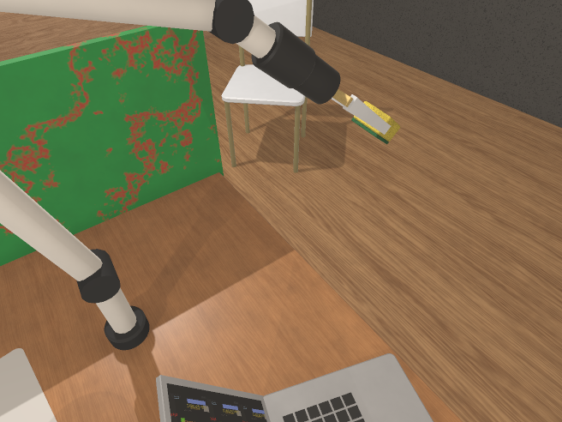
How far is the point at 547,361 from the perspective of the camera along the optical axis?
1.406m

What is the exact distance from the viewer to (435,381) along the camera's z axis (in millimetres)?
1348

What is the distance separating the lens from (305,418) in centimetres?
53.9

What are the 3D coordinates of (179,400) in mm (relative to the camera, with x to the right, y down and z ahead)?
(-116, 217, 413)

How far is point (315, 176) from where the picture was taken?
7.166 feet

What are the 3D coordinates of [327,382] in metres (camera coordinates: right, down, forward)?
(0.072, 0.268, 0.576)

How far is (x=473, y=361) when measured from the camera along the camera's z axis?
1402mm

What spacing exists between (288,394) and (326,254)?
1.221 meters

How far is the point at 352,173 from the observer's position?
219.9cm

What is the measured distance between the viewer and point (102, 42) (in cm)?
63.6

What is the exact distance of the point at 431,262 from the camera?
1729 mm

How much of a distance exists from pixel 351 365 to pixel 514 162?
2153 millimetres

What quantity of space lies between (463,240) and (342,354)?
4.708ft

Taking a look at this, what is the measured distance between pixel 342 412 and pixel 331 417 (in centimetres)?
1.9

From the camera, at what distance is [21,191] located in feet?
1.295

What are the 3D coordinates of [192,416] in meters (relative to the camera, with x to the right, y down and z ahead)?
(-0.102, 0.235, 0.414)
